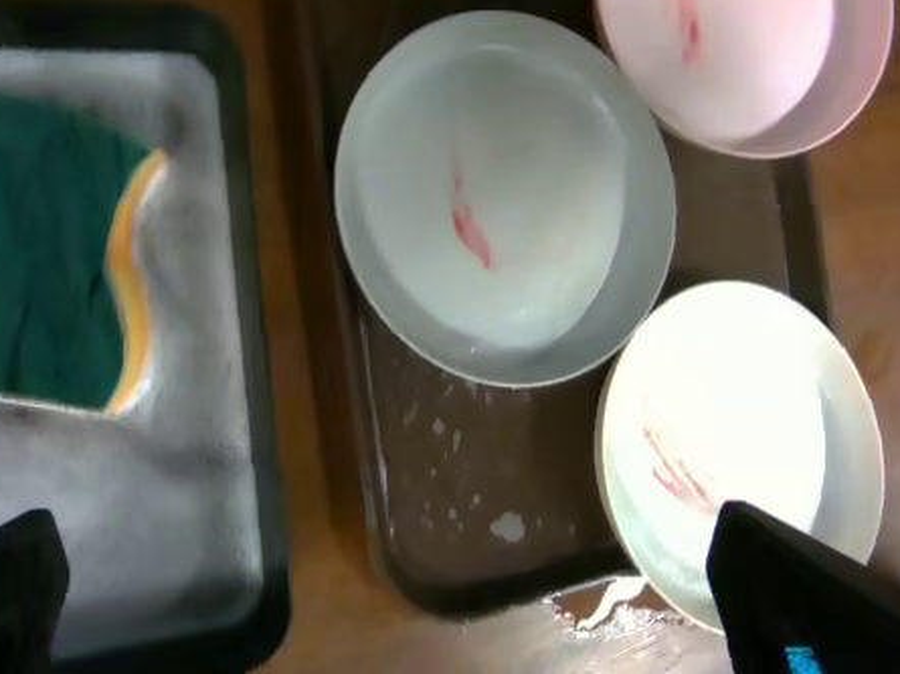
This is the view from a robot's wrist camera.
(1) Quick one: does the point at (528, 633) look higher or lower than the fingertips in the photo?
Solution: lower
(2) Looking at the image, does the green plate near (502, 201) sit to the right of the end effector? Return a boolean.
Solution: true
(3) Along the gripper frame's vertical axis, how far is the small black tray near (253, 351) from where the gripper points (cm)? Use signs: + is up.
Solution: -7.6
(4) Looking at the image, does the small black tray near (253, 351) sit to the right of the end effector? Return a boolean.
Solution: false
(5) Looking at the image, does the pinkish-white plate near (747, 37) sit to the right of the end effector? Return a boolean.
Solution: true
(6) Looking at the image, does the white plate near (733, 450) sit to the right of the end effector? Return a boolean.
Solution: true
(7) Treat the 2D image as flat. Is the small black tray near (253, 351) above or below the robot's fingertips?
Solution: above
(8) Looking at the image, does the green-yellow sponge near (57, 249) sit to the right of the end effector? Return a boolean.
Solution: false
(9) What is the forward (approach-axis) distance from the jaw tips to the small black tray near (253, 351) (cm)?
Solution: 18.9
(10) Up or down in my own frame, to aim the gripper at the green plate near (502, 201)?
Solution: down
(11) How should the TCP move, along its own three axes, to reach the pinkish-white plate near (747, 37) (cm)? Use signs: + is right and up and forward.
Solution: 21.7, 4.7, 36.3
